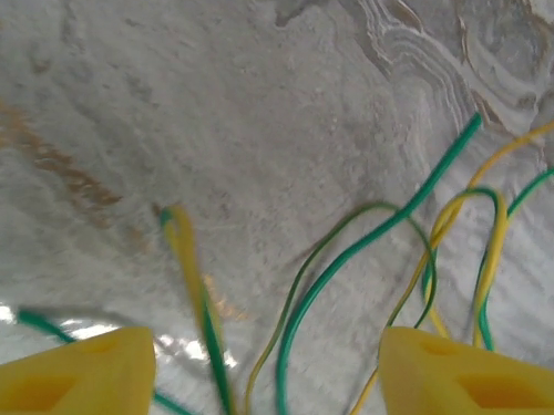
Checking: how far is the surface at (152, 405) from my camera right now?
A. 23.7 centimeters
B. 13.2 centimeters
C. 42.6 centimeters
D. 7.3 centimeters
B. 13.2 centimeters
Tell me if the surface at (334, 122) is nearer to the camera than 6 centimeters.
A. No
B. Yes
A. No
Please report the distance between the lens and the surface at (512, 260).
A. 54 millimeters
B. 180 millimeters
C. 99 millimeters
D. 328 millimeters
B. 180 millimeters
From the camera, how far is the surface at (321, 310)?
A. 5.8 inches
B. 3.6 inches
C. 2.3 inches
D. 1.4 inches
A. 5.8 inches
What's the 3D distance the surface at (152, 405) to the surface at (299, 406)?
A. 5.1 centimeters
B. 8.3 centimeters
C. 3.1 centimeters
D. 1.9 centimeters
A. 5.1 centimeters
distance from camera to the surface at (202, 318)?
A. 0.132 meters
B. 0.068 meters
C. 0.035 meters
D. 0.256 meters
A. 0.132 meters
